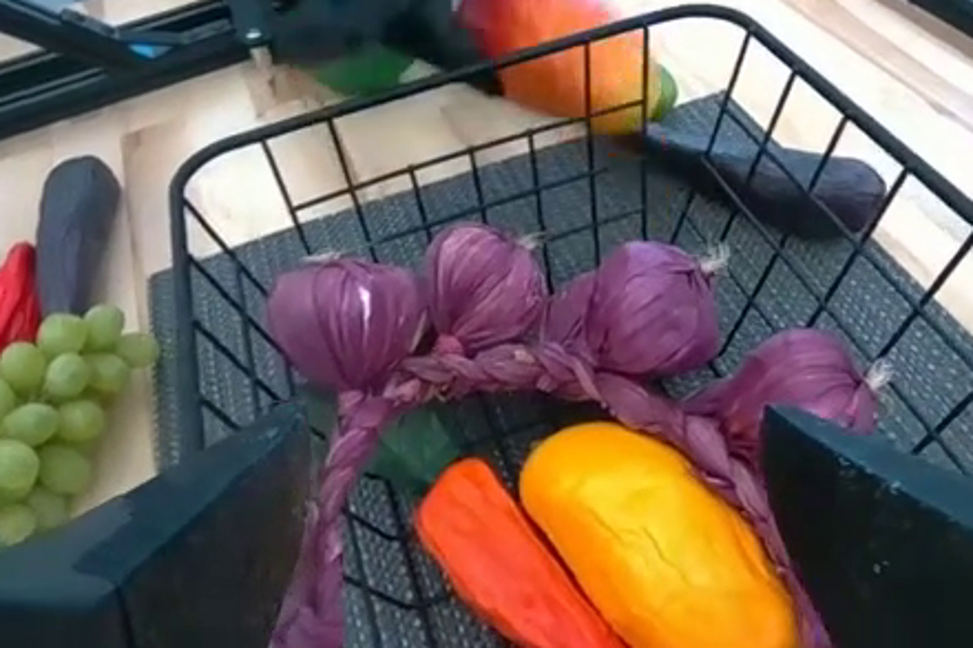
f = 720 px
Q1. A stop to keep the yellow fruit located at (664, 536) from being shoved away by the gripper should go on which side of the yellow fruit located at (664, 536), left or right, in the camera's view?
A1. right

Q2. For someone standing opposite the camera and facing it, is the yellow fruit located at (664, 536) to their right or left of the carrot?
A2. left

